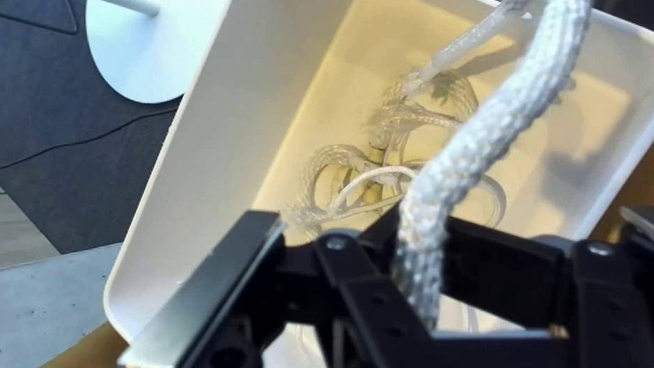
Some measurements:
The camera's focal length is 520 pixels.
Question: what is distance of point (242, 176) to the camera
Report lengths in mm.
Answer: 517 mm.

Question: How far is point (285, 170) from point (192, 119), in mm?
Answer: 145 mm.

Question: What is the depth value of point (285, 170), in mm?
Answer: 540 mm.

